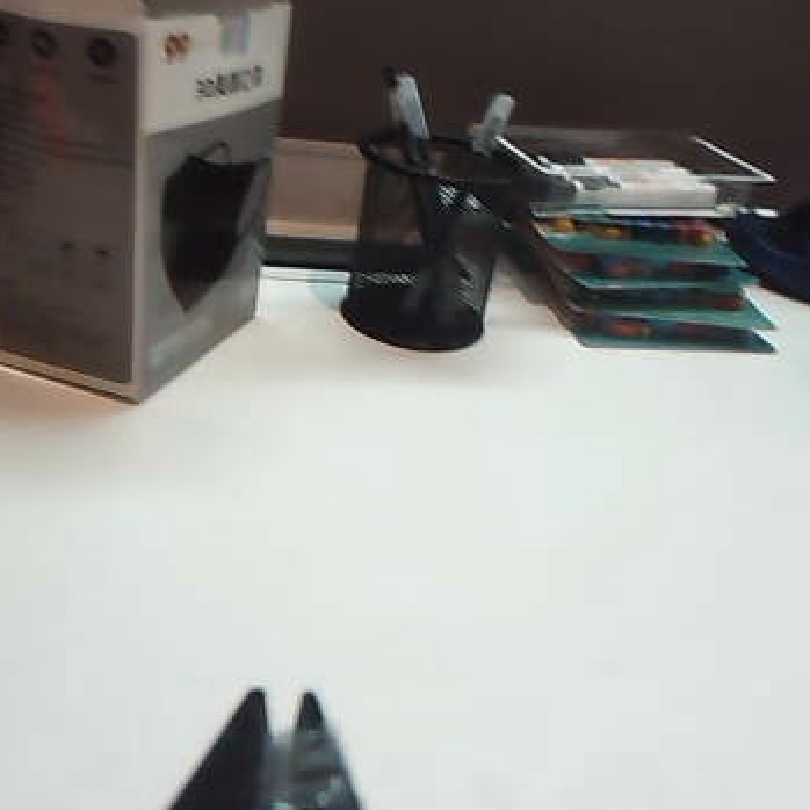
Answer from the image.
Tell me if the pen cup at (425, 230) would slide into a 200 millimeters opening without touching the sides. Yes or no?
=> yes
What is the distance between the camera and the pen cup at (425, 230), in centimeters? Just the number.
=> 55.3
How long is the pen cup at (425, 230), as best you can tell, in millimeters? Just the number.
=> 120
